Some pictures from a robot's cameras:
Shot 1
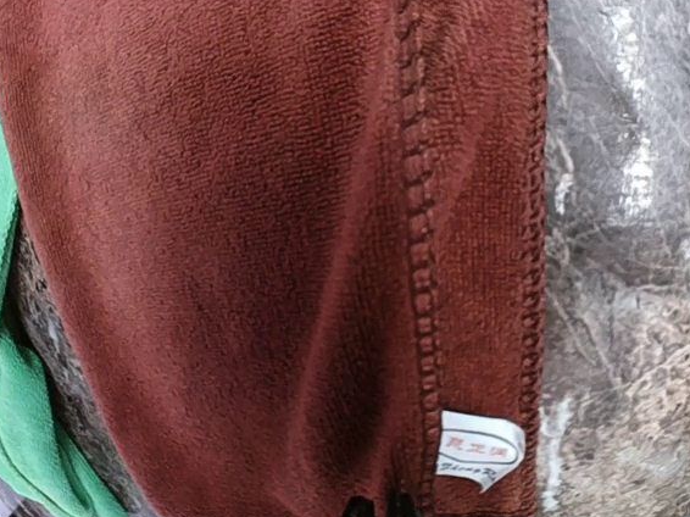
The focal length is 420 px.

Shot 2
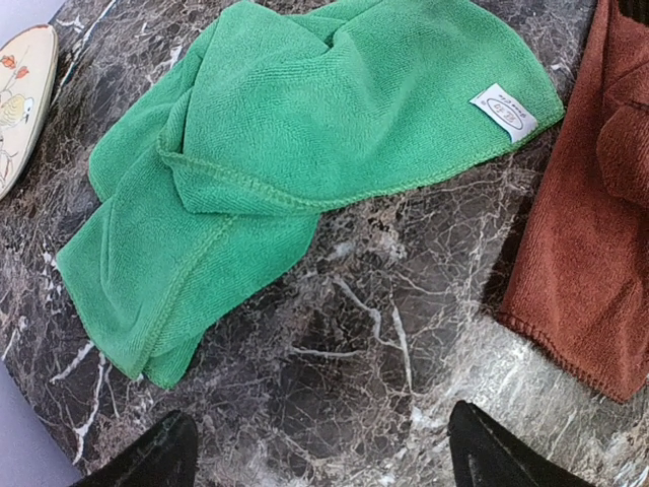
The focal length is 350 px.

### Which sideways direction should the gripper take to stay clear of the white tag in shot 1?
left

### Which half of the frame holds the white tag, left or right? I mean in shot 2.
right

